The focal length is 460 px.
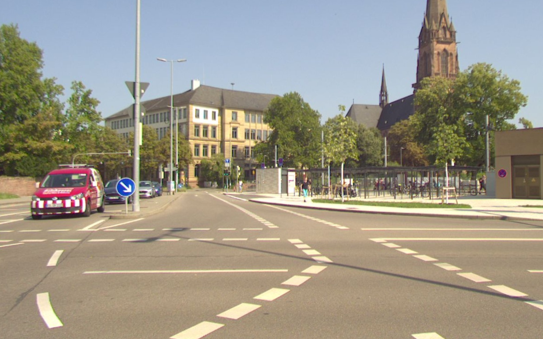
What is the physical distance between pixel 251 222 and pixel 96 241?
5.24m

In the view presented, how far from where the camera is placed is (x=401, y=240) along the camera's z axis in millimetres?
9749

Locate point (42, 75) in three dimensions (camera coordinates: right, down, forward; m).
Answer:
(-30.25, -12.15, 64.20)

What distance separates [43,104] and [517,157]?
6251 cm

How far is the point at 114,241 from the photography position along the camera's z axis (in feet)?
33.3

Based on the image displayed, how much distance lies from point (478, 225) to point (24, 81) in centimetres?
6468

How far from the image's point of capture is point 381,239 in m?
9.86

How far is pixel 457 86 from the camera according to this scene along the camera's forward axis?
73.1 metres

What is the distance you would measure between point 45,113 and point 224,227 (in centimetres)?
6150

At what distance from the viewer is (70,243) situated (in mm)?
9957

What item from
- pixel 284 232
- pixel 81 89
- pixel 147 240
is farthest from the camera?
pixel 81 89

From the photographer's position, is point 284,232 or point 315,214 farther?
point 315,214

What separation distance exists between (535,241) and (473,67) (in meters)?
74.0

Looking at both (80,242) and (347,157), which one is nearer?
(80,242)

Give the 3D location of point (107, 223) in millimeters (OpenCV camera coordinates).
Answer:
(-5127, 1640, 15138)

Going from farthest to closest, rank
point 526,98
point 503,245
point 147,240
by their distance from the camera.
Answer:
point 526,98 > point 147,240 > point 503,245

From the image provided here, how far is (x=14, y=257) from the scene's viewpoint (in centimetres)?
849

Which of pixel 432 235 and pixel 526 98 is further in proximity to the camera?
pixel 526 98

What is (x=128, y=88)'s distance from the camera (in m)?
17.0

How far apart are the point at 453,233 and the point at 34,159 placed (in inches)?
2407

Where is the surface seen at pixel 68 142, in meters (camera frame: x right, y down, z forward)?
(-27.72, -3.60, 66.40)

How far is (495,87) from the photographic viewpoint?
6913 cm

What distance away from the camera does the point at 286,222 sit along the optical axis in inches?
572
